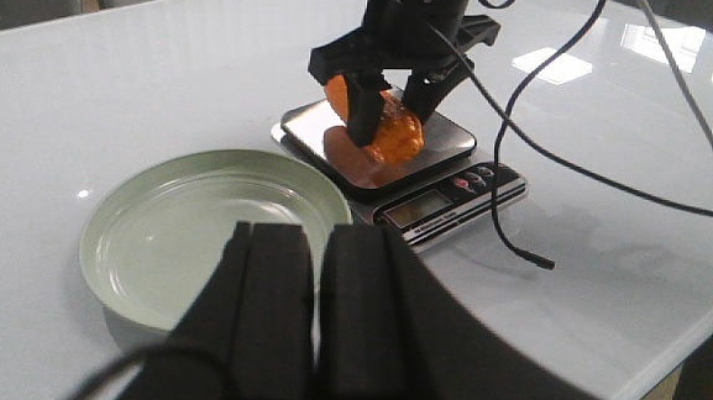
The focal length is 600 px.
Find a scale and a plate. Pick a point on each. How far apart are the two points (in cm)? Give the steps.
Scale: pixel (425, 195), depth: about 48.7 cm
Plate: pixel (153, 238), depth: about 46.3 cm
Gap in the image plane: about 21.4 cm
Depth gap = 48.7 - 46.3 = 2.4 cm
Total distance = sqrt(gap in the image plane^2 + depth gap^2) = sqrt(21.4^2 + 2.4^2) = 21.5 cm
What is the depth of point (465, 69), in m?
0.437
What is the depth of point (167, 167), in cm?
51.4
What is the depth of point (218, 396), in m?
0.065
